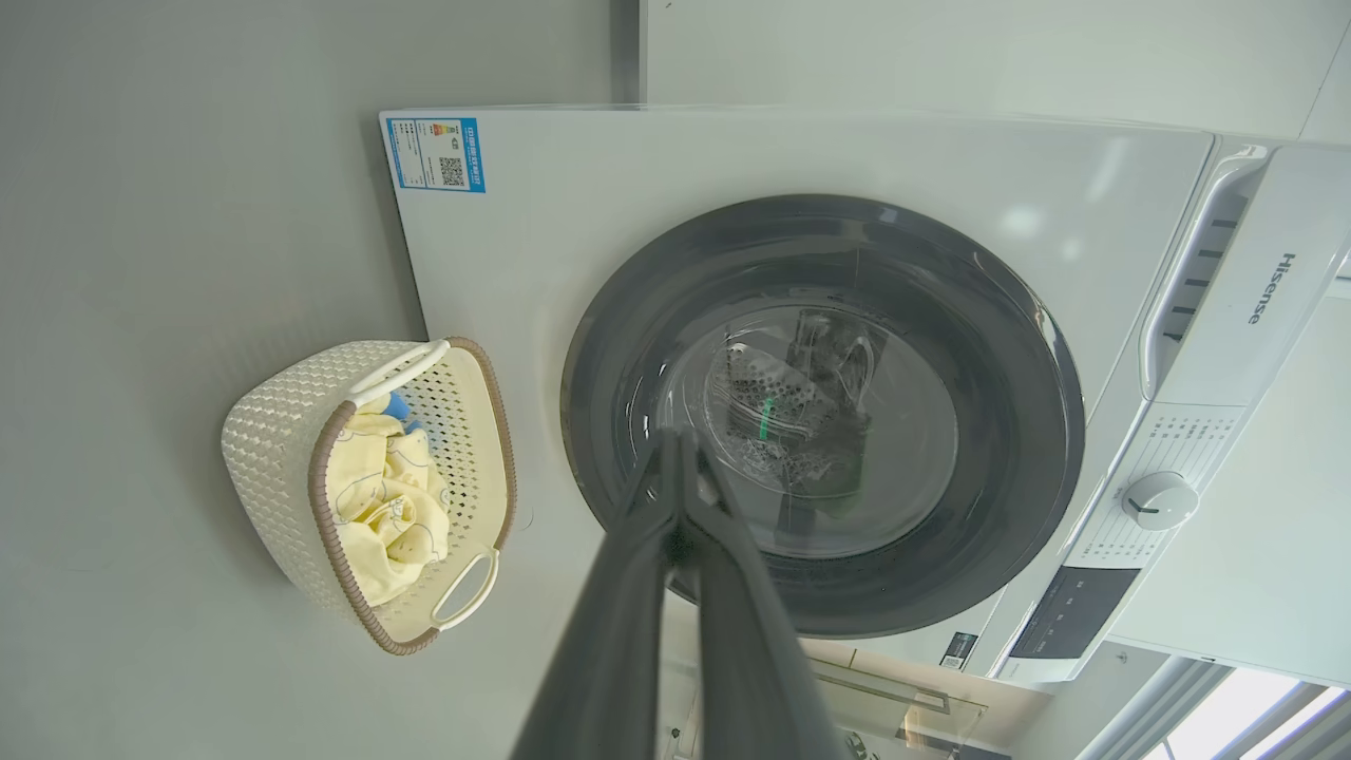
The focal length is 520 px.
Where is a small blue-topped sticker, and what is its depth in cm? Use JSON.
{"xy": [434, 144], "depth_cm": 46.7}
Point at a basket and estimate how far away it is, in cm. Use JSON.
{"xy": [317, 386], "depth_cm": 38.5}
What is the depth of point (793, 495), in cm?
59.0
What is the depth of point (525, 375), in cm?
57.1
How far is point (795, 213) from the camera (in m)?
0.410
